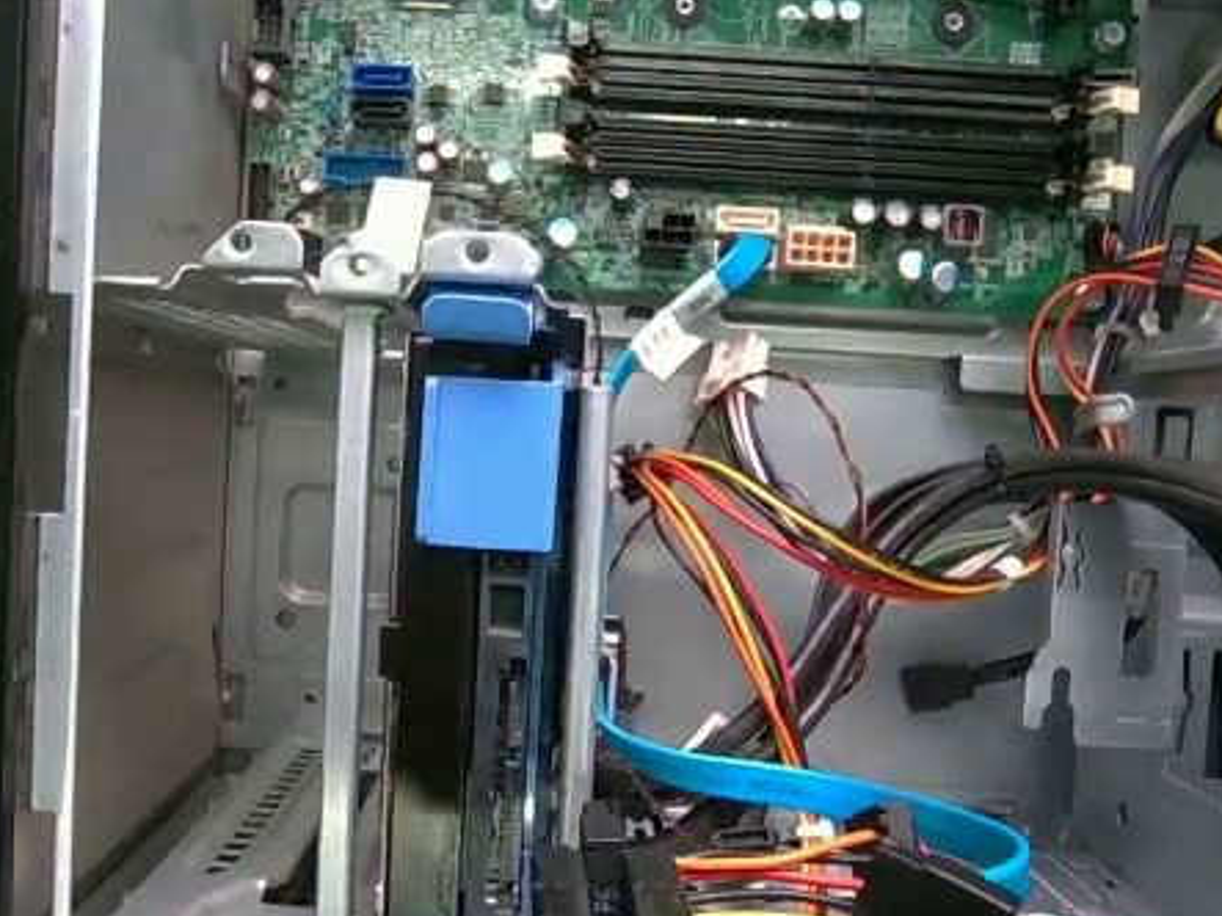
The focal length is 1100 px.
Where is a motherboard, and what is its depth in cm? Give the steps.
Location: (649, 31)
Edge pixels: (246, 59), (1132, 59)
Span in pixels = 1132 - 246 = 886 px
True span: about 24.7 cm
Depth = focal length * true span / span in pixels = 1100 * 24.7 / 886 = 30.7 cm
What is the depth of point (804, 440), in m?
0.320
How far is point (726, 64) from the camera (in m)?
0.300
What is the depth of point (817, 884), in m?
0.170
